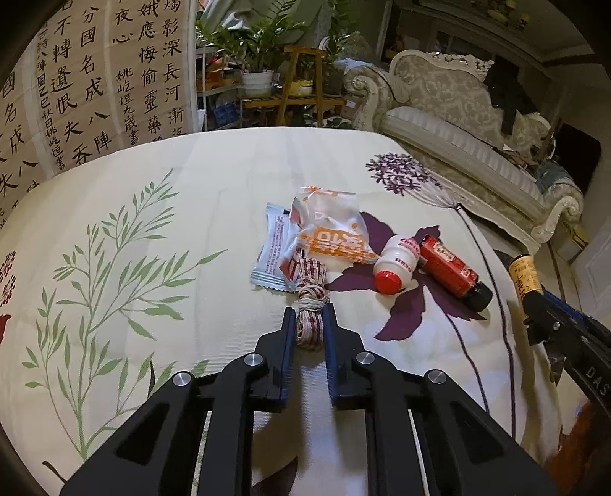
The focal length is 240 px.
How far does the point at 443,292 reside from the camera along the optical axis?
154mm

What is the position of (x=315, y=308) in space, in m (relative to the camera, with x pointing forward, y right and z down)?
(0.121, 0.004, 0.027)

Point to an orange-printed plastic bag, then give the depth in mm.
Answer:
[328,233], 154 mm

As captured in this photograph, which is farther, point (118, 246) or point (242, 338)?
point (118, 246)

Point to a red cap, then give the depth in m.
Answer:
(388, 282), 0.137 m

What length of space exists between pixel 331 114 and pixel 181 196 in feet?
8.638

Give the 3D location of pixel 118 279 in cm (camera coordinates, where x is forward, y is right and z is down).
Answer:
(12.9, -13.8, 1.6)

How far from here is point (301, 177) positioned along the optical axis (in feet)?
0.745

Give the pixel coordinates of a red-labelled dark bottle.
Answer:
(451,267)

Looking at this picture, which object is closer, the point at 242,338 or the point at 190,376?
the point at 190,376

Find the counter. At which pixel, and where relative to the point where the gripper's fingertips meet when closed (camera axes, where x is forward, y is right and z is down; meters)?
[160,214], offset (0.045, -0.130, -0.072)

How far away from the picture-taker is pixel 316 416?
97 mm

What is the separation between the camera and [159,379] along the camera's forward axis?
0.095 metres

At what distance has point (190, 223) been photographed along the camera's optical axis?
17.1cm

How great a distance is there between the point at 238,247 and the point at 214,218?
0.039 m

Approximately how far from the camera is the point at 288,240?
0.509ft

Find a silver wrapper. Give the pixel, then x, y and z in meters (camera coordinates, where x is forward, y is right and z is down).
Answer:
(273, 248), at (0.152, -0.023, -0.005)

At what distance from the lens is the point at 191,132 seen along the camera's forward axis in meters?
0.807

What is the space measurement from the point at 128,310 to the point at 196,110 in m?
0.972

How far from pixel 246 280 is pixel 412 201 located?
7.18 inches

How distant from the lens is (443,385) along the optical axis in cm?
5.9

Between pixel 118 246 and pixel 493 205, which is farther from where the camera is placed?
pixel 493 205
